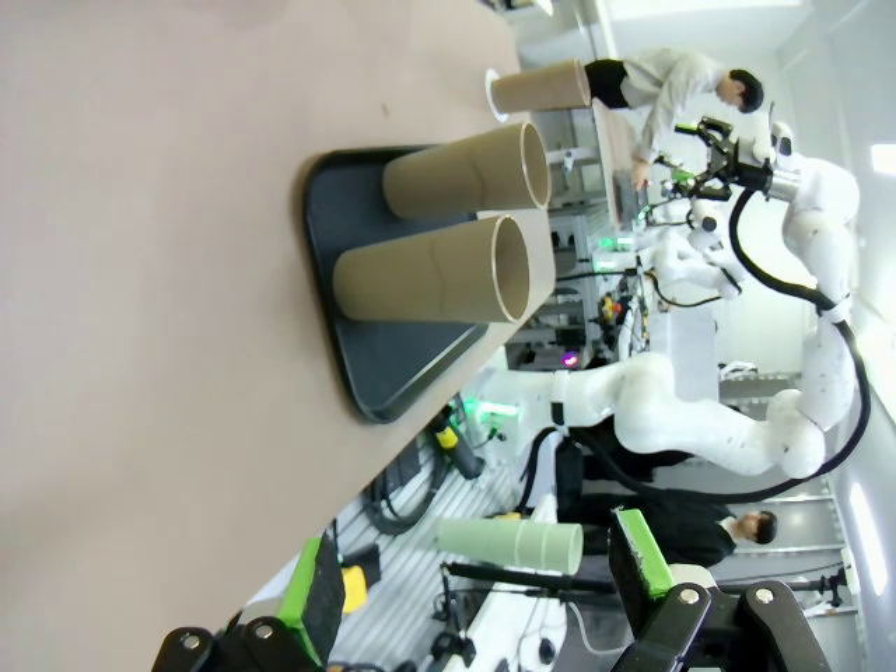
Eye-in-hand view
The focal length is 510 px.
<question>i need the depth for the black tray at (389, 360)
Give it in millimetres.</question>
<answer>Somewhere near 516 mm.</answer>
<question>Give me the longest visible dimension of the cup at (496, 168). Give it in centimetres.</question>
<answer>It measures roughly 16.8 cm.</answer>
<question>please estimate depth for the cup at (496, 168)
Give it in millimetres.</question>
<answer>I'd estimate 442 mm.</answer>
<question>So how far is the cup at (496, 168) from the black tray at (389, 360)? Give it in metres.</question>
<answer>It's about 0.216 m.</answer>
